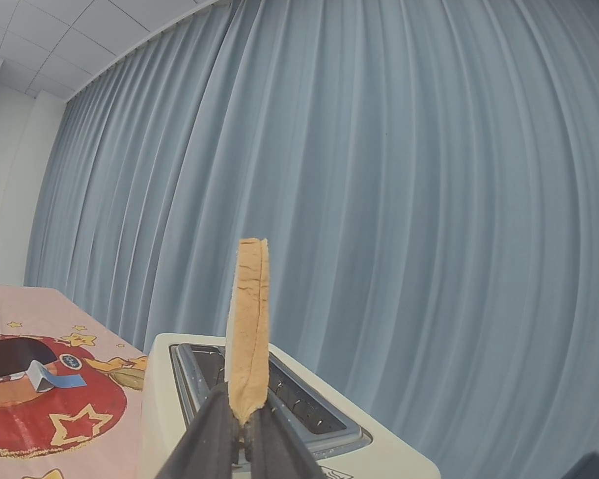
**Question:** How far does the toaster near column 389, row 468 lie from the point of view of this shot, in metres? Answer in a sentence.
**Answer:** Measured from the camera, the toaster near column 389, row 468 is 0.090 m away.

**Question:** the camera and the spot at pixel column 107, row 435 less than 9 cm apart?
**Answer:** no

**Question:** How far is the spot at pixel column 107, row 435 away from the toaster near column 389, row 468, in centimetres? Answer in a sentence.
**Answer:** Measured in 3D, the distance from the spot at pixel column 107, row 435 to the toaster near column 389, row 468 is 31.0 cm.

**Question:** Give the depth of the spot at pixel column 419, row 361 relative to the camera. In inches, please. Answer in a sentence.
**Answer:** Measured from the camera, the spot at pixel column 419, row 361 is 28.2 in away.

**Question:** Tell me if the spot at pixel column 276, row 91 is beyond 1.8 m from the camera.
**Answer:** no

